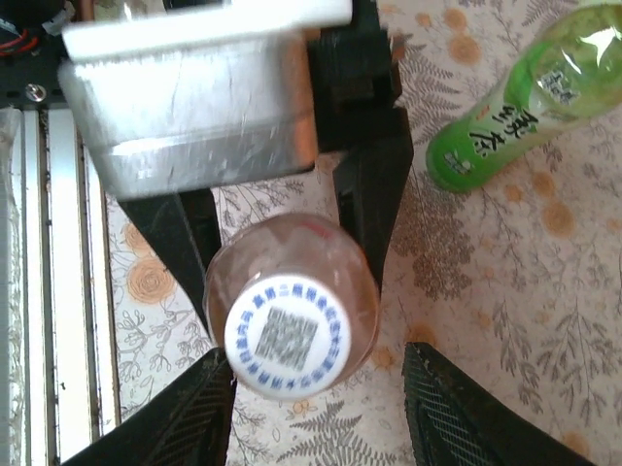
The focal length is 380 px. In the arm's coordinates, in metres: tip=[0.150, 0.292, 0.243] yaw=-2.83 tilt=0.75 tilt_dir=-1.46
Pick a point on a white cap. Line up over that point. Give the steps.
White cap: at (288, 335)
Going straight down, the gripper lands at: (320, 363)
Offset right in the picture ≈ -0.010 m
Offset up in the picture ≈ 0.007 m
Picture right, in the arm's axes = (cos(yaw), sin(yaw)) = (cos(-2.83), sin(-2.83)) = (-0.952, -0.307)
Picture up, in the arm's axes = (-sin(yaw), cos(yaw)) = (0.307, -0.952)
Move = offset right · picture right + offset up · picture up = -0.010 · (-0.952, -0.307) + 0.007 · (0.307, -0.952) = (0.012, -0.004) m
New position = tip + move = (0.150, 0.292) + (0.012, -0.004) = (0.162, 0.288) m
Length of the move = √(0.012² + (-0.004)²) = 0.013 m
Lined up already (within 0.02 m)? 0.013 < 0.02, so yes
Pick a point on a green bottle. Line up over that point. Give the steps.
Green bottle: at (565, 82)
Going straight down, the gripper lands at: (320, 363)
Offset right in the picture ≈ 0.162 m
Offset up in the picture ≈ 0.150 m
Picture right, in the arm's axes = (cos(yaw), sin(yaw)) = (cos(-2.83), sin(-2.83)) = (-0.952, -0.307)
Picture up, in the arm's axes = (-sin(yaw), cos(yaw)) = (0.307, -0.952)
Move = offset right · picture right + offset up · picture up = 0.162 · (-0.952, -0.307) + 0.150 · (0.307, -0.952) = (-0.108, -0.193) m
New position = tip + move = (0.150, 0.292) + (-0.108, -0.193) = (0.042, 0.099) m
Length of the move = √((-0.108)² + (-0.193)²) = 0.221 m
Lined up already (within 0.02 m)? 0.221 ≥ 0.02, so no
